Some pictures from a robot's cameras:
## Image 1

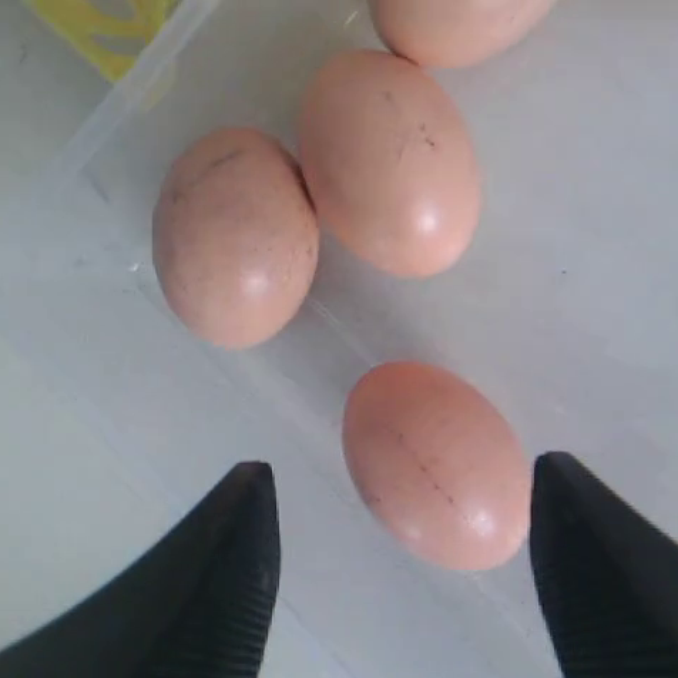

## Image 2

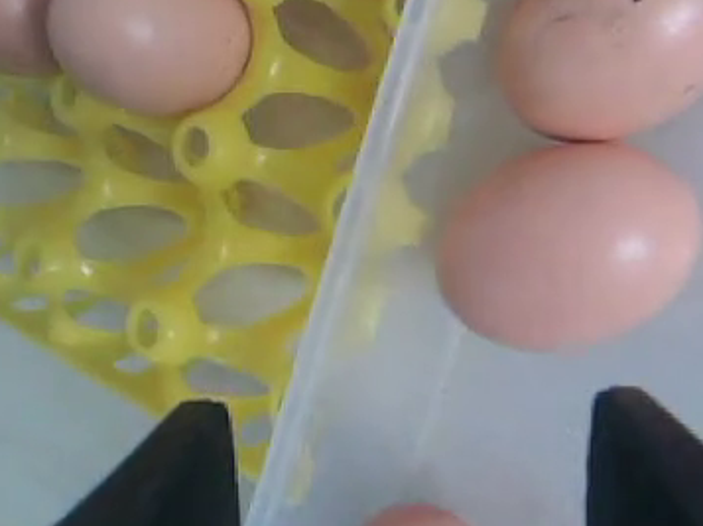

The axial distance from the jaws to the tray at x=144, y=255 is 155 millimetres.
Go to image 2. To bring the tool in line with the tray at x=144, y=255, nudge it left.
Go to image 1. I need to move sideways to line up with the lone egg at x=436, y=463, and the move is 9 millimetres to the right.
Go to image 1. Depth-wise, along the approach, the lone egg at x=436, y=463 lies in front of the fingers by 42 millimetres.
